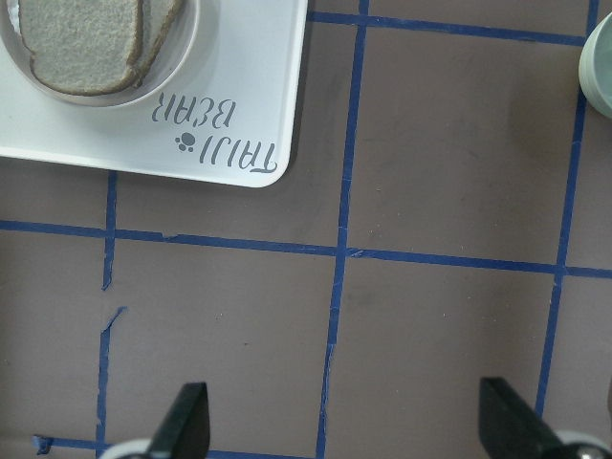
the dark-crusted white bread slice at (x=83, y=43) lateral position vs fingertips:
Left 22.6 centimeters
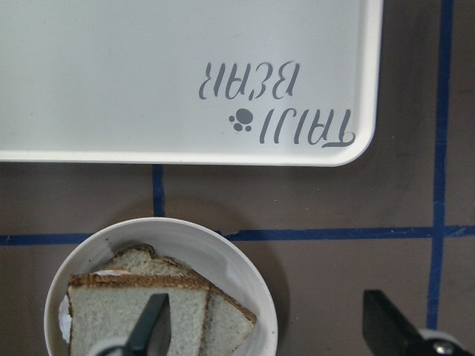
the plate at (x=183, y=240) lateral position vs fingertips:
Left 6.0 centimeters
